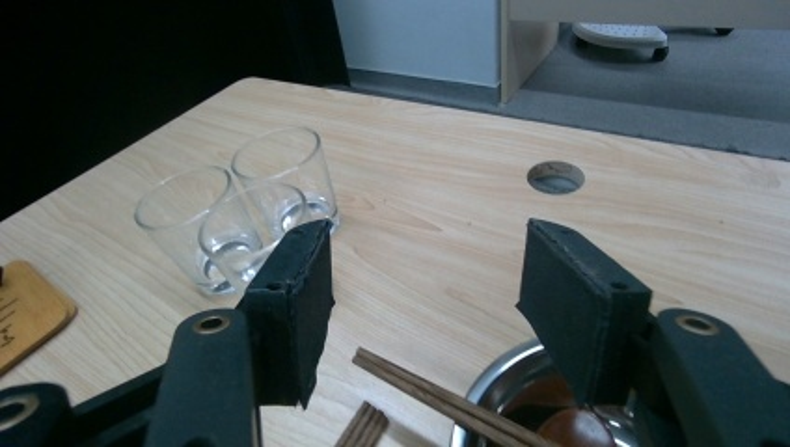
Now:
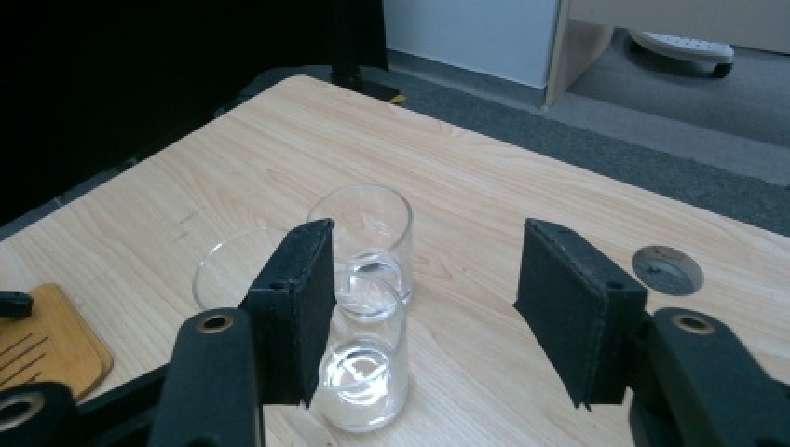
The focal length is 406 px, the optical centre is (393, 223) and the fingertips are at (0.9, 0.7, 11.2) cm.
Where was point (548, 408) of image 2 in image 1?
[449, 287]
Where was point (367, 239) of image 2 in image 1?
[295, 187]
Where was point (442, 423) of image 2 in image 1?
[359, 311]
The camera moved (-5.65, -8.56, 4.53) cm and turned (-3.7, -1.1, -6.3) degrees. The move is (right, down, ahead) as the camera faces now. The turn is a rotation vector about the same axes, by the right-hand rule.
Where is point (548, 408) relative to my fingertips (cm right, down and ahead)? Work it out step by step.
In image 1: (449, 287)
Lens distortion: small
Without the rotation = (449, 287) rotated by (3.7, 1.1, 6.3) degrees = (451, 267)
Disparity in y = 267 - 408 = -141 px
Pixels from centre = 267 - 223 = 44 px
Depth = (focal length * move down - pixels from centre * move ahead) / disparity = (406 * (-8.56) - 44 * 4.53) / (-141) = (-3475.36 - 199.32) / (-141) = -3674.68 / (-141) = 26.1 cm
Right of the camera ≈ 10.1 cm
Down from the camera ≈ 12.0 cm
Offset = (right, down, depth) - fingertips = (10.1, 12.0, 26.1) - (0.9, 0.7, 11.2) = (9.2, 11.3, 14.9) cm
Between the fingers? no
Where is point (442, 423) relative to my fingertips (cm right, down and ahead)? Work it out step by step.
In image 1: (359, 311)
Lens distortion: small
Without the rotation = (359, 311) rotated by (3.7, 1.1, 6.3) degrees = (359, 280)
Disparity in y = 280 - 423 = -143 px
Pixels from centre = 280 - 223 = 57 px
Depth = (focal length * move down - pixels from centre * move ahead) / disparity = (406 * (-8.56) - 57 * 4.53) / (-143) = (-3475.36 - 258.21) / (-143) = -3733.57 / (-143) = 26.1 cm
Right of the camera = (x - centre x) * depth / focal length = (442 - 393) * 26.1 / 406 = 3.2 cm
Down from the camera = (y - centre y) * depth / focal length = (423 - 223) * 26.1 / 406 = 12.9 cm
Offset = (right, down, depth) - fingertips = (3.2, 12.9, 26.1) - (0.9, 0.7, 11.2) = (2.3, 12.2, 14.9) cm
Between the fingers? no
